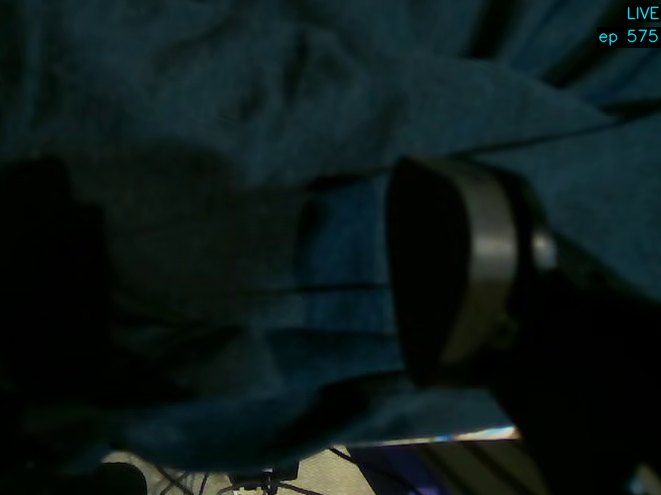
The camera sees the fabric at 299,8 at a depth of 13.6 cm.
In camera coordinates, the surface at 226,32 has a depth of 13.1 cm.
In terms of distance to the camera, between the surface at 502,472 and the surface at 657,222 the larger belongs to the surface at 502,472.
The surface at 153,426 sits 14.1 cm from the camera.
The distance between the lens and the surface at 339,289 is 14.3 cm.
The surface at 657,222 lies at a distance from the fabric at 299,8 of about 12.4 cm.
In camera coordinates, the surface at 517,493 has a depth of 35.5 cm.
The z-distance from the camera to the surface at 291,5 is 13.6 cm.
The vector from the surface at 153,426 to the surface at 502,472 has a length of 28.6 cm.
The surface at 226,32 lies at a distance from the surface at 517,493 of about 33.0 cm.
